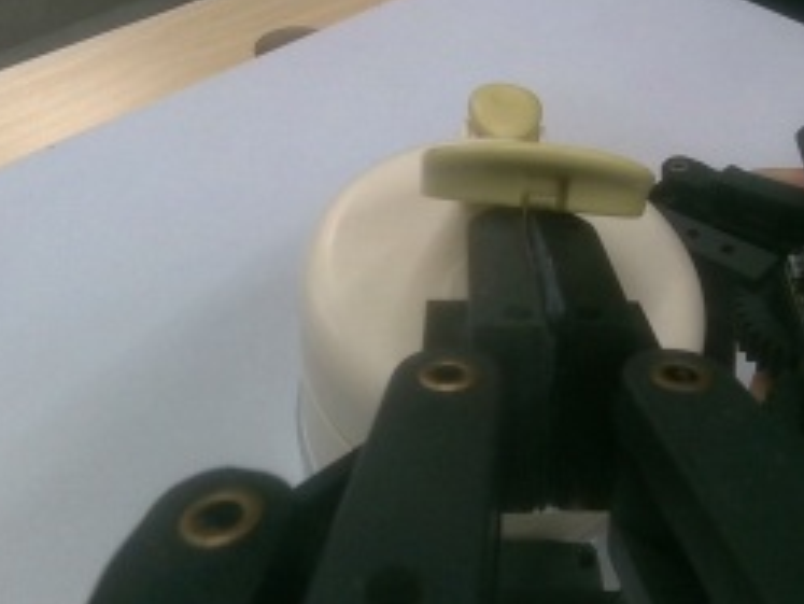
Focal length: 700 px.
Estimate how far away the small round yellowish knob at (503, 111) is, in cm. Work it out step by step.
Physical size ≈ 1.7 cm
Endpoints: (469, 111), (540, 111)
Apparent size = 540 − 469 = 71 px
Distance = focal length × physical size ÷ apparent size = 700 × 1.7 ÷ 71 = 16.8 cm
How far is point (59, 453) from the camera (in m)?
0.215
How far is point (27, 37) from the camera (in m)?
1.507
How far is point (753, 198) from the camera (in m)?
0.170
